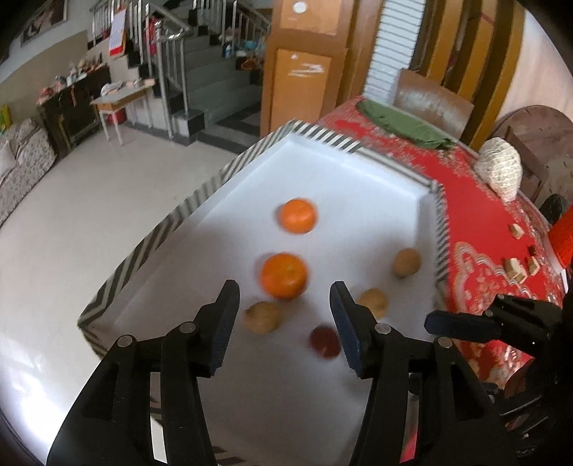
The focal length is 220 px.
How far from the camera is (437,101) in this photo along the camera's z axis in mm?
702

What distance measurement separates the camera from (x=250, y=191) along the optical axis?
0.742 ft

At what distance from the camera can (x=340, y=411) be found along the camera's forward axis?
11.1 cm

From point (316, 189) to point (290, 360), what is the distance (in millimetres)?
176

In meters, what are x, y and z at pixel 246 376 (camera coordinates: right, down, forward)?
(-0.025, 0.094, 0.123)

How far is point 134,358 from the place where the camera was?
0.180 ft

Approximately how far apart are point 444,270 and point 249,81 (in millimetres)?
3018

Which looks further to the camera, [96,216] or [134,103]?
[134,103]

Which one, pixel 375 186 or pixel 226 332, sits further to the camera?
pixel 375 186

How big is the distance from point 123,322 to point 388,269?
0.761ft

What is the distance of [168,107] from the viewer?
1496 millimetres

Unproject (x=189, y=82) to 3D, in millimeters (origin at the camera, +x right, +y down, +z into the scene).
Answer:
(-912, -1469, 1628)

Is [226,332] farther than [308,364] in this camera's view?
No

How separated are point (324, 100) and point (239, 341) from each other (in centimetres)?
111.3

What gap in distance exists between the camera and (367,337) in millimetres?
72

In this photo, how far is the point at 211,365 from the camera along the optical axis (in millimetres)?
64

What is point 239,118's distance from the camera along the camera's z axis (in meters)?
2.003
